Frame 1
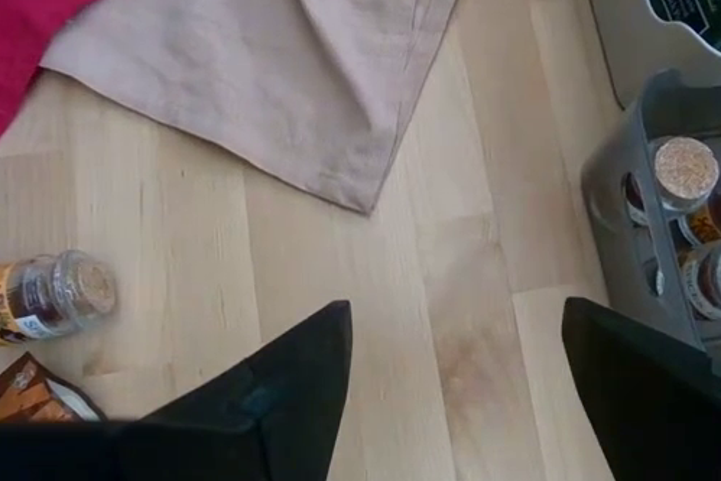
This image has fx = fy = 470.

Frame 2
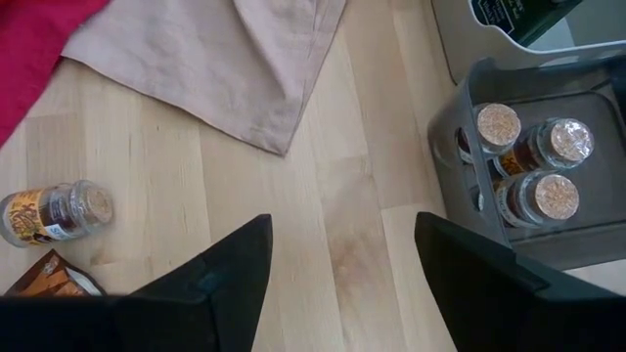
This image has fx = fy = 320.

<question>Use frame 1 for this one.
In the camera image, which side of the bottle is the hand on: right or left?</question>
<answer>right</answer>
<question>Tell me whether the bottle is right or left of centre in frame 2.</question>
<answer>left</answer>
